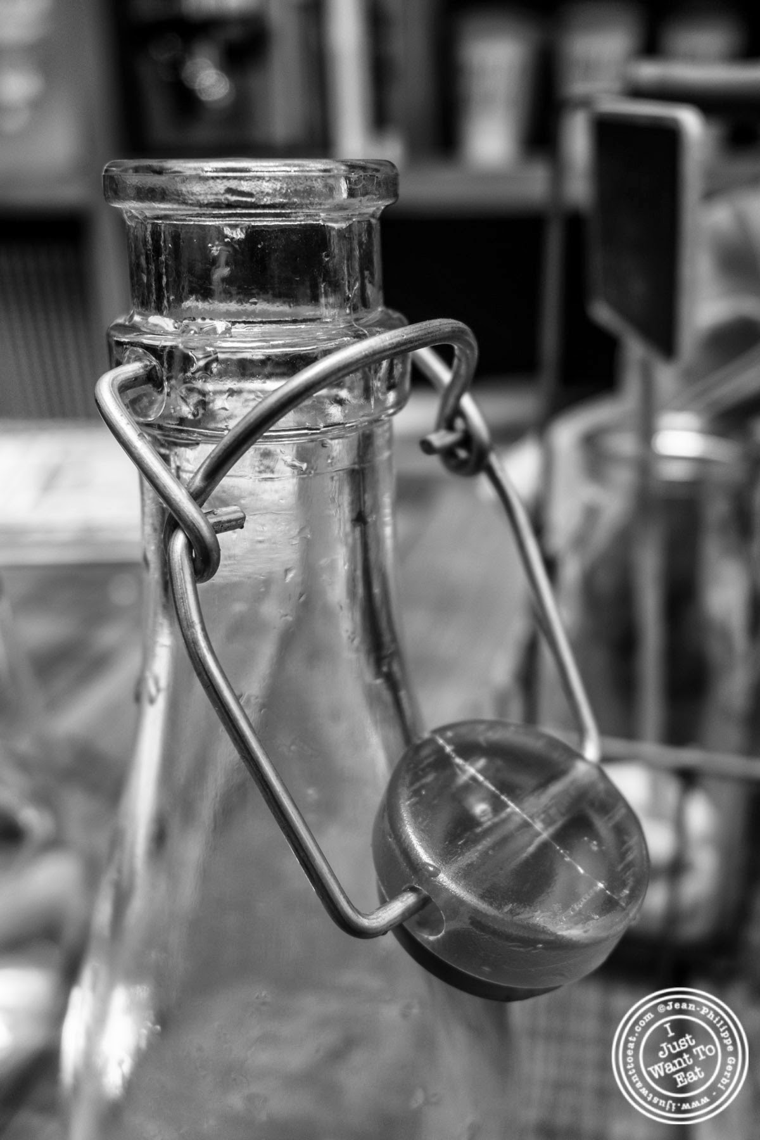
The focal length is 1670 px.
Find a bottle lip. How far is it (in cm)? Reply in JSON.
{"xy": [249, 186], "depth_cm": 19.4}
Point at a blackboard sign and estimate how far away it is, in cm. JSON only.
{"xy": [646, 222], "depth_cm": 30.2}
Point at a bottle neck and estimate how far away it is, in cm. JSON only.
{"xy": [254, 267], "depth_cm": 20.2}
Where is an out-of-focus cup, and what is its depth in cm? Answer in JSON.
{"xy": [494, 85], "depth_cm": 104.5}
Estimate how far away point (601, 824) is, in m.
0.214
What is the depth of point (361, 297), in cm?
20.9
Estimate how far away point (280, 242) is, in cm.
20.1
